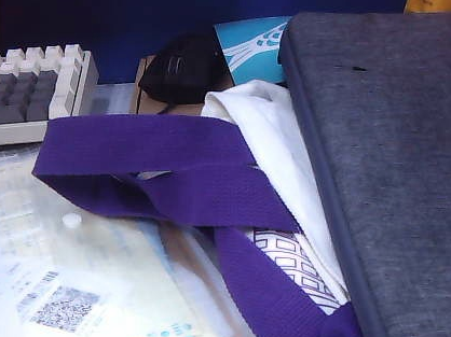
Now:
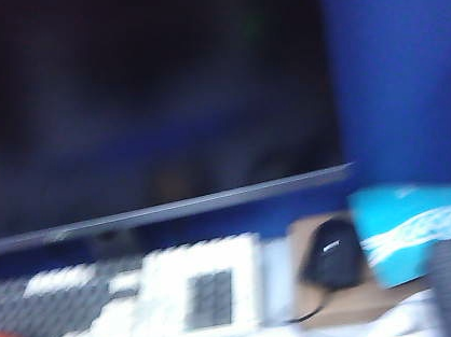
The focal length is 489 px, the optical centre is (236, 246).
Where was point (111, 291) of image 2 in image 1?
out of view
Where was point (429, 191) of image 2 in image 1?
hidden
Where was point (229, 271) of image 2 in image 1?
[56, 71]
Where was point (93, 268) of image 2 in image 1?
out of view
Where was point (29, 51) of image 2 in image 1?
out of view
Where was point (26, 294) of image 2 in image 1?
out of view
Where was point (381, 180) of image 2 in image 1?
[252, 10]
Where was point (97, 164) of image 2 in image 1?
out of view
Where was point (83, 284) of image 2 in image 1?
out of view
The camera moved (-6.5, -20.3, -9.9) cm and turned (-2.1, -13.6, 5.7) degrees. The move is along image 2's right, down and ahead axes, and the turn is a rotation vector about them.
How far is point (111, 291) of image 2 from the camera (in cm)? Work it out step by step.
Match in image 1: out of view, so can't triangulate
Depth ≈ 62.2 cm
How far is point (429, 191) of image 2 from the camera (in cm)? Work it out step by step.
Match in image 1: hidden, so can't triangulate
Depth ≈ 58.3 cm
